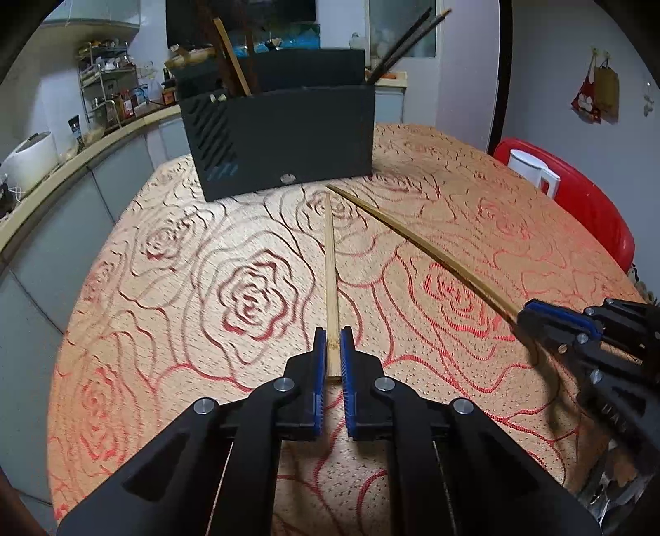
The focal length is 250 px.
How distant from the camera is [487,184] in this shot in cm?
29.5

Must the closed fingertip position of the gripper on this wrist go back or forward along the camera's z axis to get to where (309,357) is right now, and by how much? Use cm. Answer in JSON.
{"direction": "back", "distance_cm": 3.3}

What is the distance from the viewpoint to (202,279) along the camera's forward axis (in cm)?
18.0

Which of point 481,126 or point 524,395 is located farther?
point 481,126

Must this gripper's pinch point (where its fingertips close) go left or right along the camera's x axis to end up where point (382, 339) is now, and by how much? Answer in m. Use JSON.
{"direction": "right", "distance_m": 0.031}

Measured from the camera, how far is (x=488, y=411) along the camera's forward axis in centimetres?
10.3

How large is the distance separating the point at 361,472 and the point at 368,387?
5.3cm

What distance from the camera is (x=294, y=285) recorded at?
174 millimetres

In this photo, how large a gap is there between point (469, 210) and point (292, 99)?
0.220 metres

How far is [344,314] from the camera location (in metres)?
0.155

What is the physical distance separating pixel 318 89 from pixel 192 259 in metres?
0.205

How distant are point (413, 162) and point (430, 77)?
757 mm

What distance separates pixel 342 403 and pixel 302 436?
2.12 inches

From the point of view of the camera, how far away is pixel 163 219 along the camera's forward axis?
0.833 feet

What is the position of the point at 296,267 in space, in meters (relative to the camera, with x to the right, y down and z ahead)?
(-0.024, -0.005, 0.186)

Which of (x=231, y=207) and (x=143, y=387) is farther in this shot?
(x=231, y=207)

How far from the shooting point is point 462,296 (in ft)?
0.527

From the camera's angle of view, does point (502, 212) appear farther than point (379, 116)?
No

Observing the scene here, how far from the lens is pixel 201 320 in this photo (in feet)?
0.502

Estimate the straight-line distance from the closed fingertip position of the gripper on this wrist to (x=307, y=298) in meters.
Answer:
0.042

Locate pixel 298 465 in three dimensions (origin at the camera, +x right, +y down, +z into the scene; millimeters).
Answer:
(-15, 89, 93)

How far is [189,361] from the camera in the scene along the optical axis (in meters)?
0.131

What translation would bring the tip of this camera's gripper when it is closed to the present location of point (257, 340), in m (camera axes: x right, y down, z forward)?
(-0.042, 0.005, 0.013)

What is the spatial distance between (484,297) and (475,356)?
0.050 meters

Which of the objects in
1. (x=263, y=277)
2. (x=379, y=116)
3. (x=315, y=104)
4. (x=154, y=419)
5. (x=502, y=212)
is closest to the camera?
(x=154, y=419)

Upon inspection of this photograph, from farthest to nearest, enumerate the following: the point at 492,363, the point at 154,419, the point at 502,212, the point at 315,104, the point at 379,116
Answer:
the point at 379,116, the point at 502,212, the point at 315,104, the point at 492,363, the point at 154,419

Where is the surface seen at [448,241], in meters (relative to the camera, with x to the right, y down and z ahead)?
(0.104, -0.028, 0.204)
